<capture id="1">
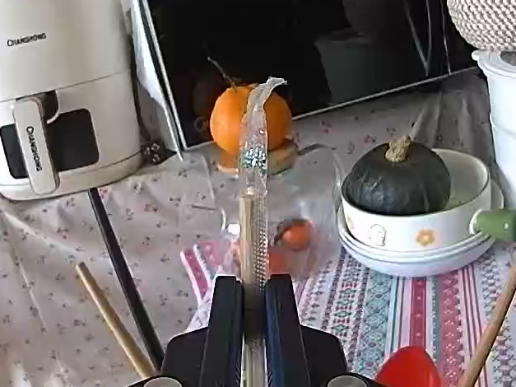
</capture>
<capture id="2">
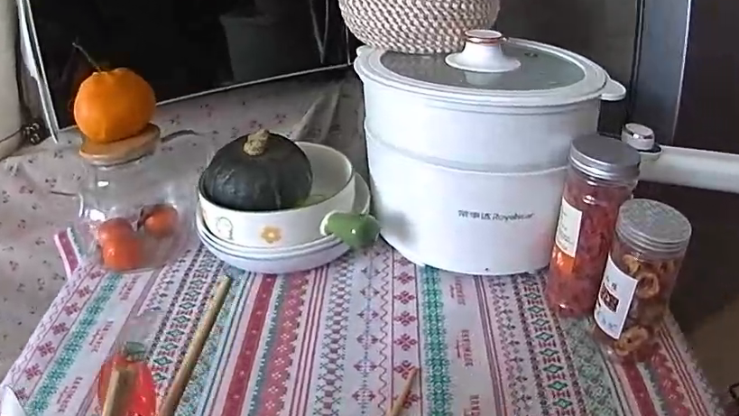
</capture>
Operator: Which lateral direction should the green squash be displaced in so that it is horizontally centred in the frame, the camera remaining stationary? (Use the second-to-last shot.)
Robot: left
